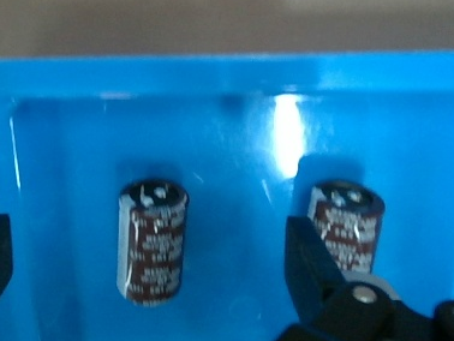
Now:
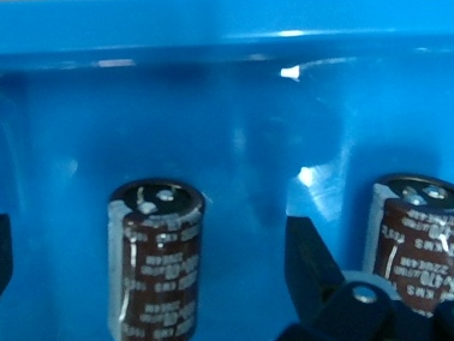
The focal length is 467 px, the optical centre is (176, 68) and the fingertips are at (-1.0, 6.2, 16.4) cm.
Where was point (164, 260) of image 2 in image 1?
[158, 238]
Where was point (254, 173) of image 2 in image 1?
[226, 178]
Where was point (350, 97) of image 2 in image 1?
[300, 127]
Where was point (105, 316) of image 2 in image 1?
[115, 276]
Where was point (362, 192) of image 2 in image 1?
[304, 193]
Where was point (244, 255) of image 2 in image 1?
[217, 235]
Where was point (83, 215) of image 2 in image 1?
[99, 204]
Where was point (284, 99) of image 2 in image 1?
[251, 127]
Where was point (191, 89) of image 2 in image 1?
[182, 117]
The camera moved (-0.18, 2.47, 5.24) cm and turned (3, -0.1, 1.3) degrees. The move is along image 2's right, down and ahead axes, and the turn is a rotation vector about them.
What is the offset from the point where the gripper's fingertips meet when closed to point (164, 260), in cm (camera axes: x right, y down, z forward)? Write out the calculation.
Match in image 1: (158, 238)
Lens distortion: small
With the camera's turn undone = (158, 238) rotated by (-3, 0.1, -1.3) degrees = (163, 267)
Disparity in y = 267 - 260 = 7 px, too small to triangulate
Estimated depth ≈ 13.4 cm
Right of the camera = (x - centre x) × depth / focal length = (164 - 176) × 13.4 / 467 = -0.3 cm
Down from the camera = (y - centre y) × depth / focal length = (260 - 68) × 13.4 / 467 = 5.5 cm
Offset = (right, down, depth) - fingertips = (-0.3, 5.5, 13.4) - (-1.0, 6.2, 16.4) = (0.7, -0.7, -3.0) cm
Would the fingertips close on that exact spot? maybe
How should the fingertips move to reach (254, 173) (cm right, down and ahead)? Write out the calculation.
Match in image 1: (226, 178)
Lens distortion: small
With the camera's turn undone = (226, 178) rotated by (-3, 0.1, -1.3) degrees = (230, 203)
Disparity in y = 203 - 173 = 30 px
Pixels from centre = 203 - 68 = 135 px
Depth = (focal length × move down - pixels from centre × move ahead) / disparity = (467 × 2.47 - 135 × 5.24) / 30 = (1153.49 - 707.4) / 30 = 446.09 / 30 = 14.9 cm
Right of the camera = (x - centre x) × depth / focal length = (254 - 176) × 14.9 / 467 = 2.5 cm
Down from the camera = (y - centre y) × depth / focal length = (173 - 68) × 14.9 / 467 = 3.4 cm
Offset = (right, down, depth) - fingertips = (2.5, 3.4, 14.9) - (-1.0, 6.2, 16.4) = (3.5, -2.8, -1.5) cm
Would the fingertips close on that exact spot? no
